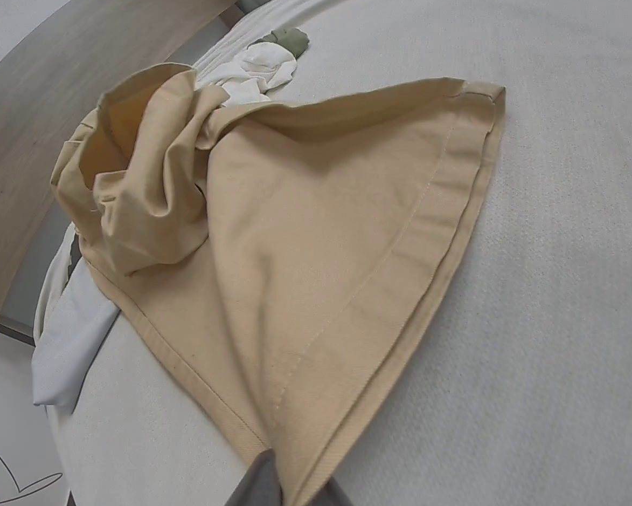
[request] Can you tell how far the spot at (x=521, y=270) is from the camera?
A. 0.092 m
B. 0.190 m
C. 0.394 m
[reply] A
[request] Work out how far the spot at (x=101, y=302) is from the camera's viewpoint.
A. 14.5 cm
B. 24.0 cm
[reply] B
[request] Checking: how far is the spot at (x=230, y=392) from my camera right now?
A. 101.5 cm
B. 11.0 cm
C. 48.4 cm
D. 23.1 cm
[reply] B
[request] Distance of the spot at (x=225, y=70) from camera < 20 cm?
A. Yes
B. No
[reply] B
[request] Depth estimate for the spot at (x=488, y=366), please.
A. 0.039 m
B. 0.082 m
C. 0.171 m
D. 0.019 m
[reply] B
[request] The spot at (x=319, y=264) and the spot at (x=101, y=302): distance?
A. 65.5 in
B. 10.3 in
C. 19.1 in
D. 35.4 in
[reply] B
